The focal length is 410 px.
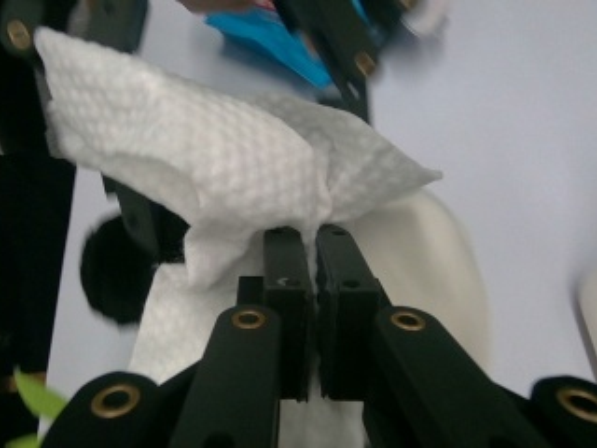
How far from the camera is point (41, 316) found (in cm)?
30.3

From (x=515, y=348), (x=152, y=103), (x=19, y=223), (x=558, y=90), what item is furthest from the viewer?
(x=558, y=90)

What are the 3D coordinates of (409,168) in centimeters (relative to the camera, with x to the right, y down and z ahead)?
(3.0, -1.5, 11.4)

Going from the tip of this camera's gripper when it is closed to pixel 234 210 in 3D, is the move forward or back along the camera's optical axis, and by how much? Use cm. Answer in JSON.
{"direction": "back", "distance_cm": 2.0}

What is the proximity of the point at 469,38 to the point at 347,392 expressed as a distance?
401 millimetres

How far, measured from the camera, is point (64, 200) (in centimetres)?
33.8

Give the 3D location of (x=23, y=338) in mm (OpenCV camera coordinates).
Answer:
(-214, 89, 295)

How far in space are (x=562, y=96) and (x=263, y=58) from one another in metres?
0.26

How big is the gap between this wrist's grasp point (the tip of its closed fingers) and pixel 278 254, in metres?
0.03

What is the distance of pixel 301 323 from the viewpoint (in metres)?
0.08

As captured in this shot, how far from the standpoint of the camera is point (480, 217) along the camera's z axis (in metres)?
0.30

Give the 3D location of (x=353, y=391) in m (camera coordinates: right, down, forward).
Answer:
(0.010, 0.032, 0.078)

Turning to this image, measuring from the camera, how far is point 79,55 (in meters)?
0.08

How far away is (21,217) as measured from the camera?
309 millimetres

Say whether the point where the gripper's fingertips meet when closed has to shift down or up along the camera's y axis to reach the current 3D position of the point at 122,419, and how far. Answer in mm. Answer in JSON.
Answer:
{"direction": "down", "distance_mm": 18}

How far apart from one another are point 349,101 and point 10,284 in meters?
0.31

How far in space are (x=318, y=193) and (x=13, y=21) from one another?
92mm

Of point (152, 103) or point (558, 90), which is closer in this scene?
point (152, 103)

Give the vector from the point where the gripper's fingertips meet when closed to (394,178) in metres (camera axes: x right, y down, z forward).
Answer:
(0.027, -0.019, 0.002)

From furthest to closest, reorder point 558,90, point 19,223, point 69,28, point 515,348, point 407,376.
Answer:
point 558,90 > point 19,223 > point 515,348 > point 69,28 > point 407,376

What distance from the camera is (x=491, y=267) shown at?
0.28 m

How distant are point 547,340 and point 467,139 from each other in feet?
0.51

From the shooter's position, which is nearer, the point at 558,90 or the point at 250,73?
the point at 250,73

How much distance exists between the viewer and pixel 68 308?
22.1cm

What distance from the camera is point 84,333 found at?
0.22 m

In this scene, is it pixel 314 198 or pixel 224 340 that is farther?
pixel 314 198

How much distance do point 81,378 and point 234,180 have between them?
0.592ft
